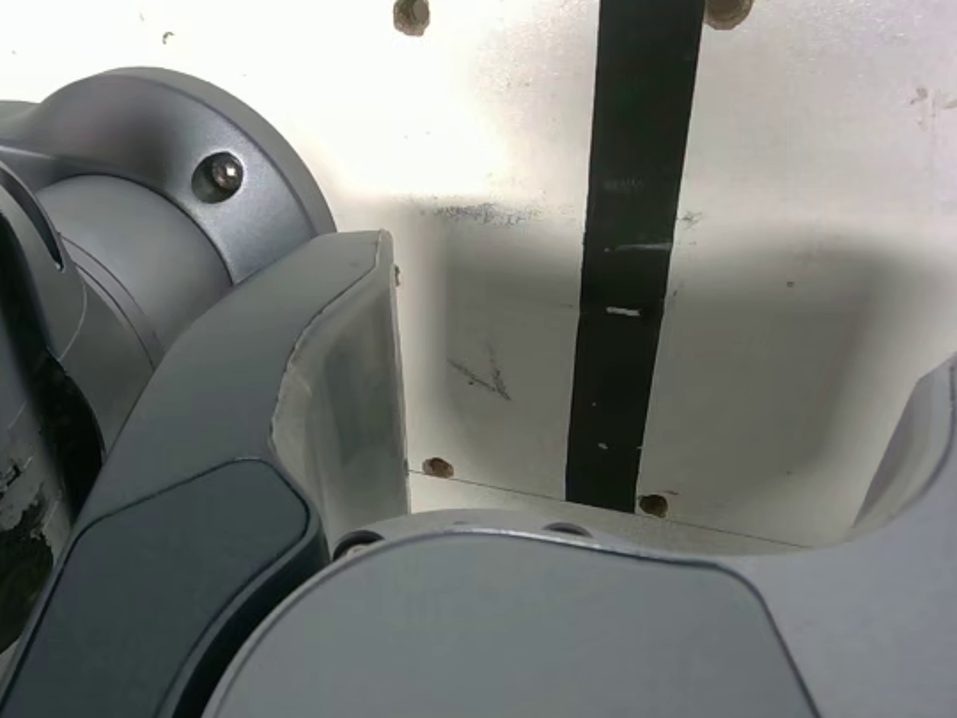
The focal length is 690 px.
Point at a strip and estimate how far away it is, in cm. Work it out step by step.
Location: (630, 231)
Endpoints: (586, 220), (674, 231)
Size in the image = sqrt((674 - 586)^2 + (231 - 220)^2) = 89 px
Physical size ≈ 2.0 cm
Distance = focal length * physical size / size in the image = 690 * 2.0 / 89 = 15.5 cm
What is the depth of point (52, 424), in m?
0.128
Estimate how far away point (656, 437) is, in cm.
18.8
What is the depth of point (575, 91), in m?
0.151
